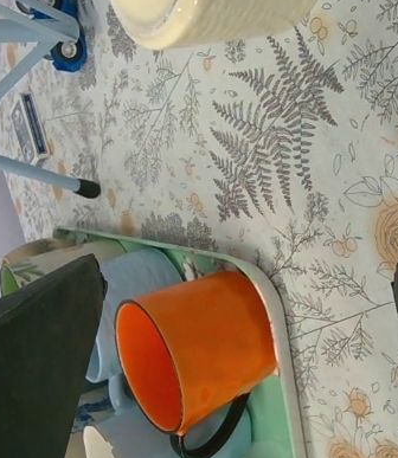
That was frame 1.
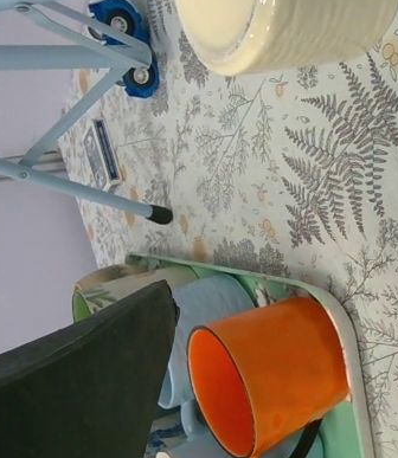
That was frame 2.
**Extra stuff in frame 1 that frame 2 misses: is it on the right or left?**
Right

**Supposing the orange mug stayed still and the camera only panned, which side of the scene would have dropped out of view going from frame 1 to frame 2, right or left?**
Right

